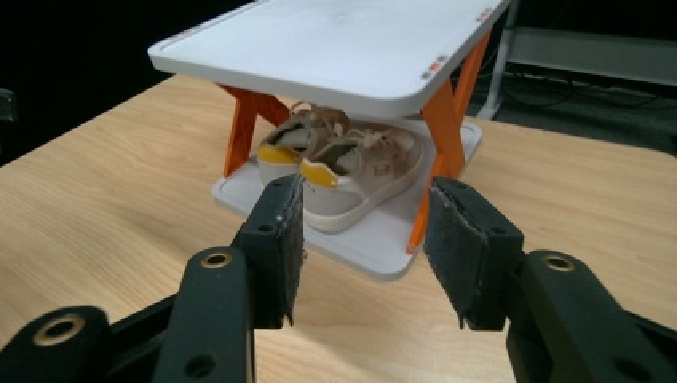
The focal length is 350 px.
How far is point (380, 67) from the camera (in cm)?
22.3
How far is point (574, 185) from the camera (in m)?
0.360
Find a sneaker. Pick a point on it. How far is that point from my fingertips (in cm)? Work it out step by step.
Where the fingertips would meet: pixel (365, 218), depth: about 11.2 cm
Sneaker: pixel (368, 163), depth: about 31.7 cm
Ahead = object depth - fingertip depth = 31.7 - 11.2 = 20.5 cm
Right of the fingertips: about 1.9 cm
Down from the fingertips: about -3.5 cm
Distance = sqrt(ahead^2 + right^2 + down^2) = sqrt(20.5^2 + 1.9^2 + (-3.5)^2) = 20.9 cm
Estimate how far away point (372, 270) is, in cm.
29.5
